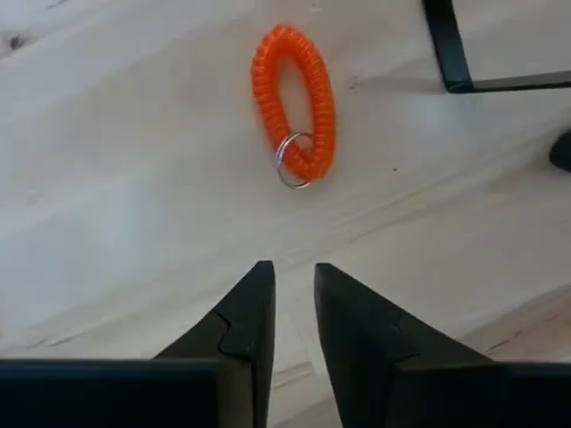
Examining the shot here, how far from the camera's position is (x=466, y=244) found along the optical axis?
0.195 meters

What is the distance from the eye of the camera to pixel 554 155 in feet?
0.603

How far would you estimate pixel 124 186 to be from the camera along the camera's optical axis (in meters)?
0.171

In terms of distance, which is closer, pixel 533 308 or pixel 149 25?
pixel 149 25

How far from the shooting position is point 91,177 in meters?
0.168

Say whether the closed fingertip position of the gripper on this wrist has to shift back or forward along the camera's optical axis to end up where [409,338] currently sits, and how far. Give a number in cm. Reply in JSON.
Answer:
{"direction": "back", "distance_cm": 4.4}

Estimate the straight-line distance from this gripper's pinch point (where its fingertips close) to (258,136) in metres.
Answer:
0.082

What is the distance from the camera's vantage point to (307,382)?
210mm

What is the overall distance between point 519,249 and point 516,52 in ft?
0.301

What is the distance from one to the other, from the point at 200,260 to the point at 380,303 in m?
0.121

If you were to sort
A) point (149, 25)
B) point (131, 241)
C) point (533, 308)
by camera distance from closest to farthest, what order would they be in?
point (149, 25) → point (131, 241) → point (533, 308)

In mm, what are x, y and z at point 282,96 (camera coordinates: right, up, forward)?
(-2, 50, 166)

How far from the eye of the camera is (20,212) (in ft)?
0.556

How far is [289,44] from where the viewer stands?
0.155m

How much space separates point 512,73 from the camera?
173 mm

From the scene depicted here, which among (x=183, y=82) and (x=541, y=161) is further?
(x=541, y=161)

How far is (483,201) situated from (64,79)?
19.6cm

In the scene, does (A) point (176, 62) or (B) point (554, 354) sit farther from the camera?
(B) point (554, 354)

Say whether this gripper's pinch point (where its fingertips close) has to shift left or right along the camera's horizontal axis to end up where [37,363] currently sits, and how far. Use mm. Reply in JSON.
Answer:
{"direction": "left", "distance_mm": 25}

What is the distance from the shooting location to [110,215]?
0.174 meters

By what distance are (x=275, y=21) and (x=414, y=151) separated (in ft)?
0.272

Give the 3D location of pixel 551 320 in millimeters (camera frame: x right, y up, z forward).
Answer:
(139, -56, 212)

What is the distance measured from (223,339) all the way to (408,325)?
33 mm

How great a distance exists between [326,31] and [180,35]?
0.060 metres

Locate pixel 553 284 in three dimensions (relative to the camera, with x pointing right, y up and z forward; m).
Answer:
(0.136, -0.036, 0.205)

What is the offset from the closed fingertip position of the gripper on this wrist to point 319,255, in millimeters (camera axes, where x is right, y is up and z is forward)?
(14, 0, 79)

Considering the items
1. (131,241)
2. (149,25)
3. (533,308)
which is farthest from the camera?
(533,308)
